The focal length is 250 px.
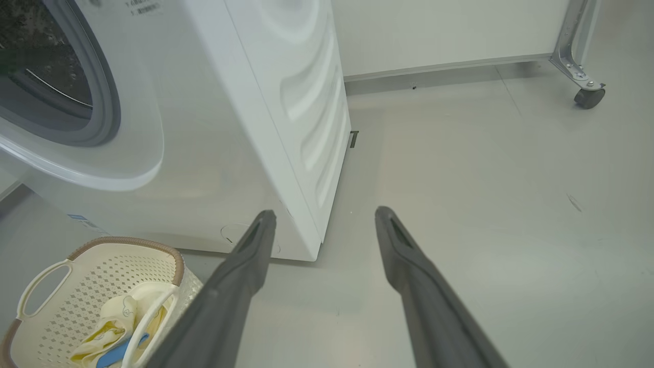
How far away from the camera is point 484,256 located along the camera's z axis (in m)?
0.430

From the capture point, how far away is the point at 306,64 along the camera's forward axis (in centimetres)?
39.7

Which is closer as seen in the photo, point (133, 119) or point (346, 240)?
point (133, 119)

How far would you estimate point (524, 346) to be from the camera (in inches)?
13.09

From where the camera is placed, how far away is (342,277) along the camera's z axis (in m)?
0.451

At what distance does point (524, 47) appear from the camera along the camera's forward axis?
718 mm

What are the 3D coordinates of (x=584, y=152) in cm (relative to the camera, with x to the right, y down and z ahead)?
(57.7, -6.8, 53.5)

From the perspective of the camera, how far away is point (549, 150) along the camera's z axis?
0.561 m

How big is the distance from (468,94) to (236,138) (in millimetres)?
768

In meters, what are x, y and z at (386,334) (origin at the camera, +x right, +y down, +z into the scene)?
(0.089, 0.230, 0.374)

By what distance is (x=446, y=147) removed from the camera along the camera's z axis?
2.074 ft

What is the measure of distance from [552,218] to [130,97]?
2.258 ft

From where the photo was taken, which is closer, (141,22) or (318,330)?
(141,22)

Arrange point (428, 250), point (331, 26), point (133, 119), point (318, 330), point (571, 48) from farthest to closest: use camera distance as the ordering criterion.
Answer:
1. point (571, 48)
2. point (331, 26)
3. point (428, 250)
4. point (318, 330)
5. point (133, 119)

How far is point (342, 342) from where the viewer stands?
379 mm

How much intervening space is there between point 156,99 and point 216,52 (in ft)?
0.286

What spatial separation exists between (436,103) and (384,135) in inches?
8.38
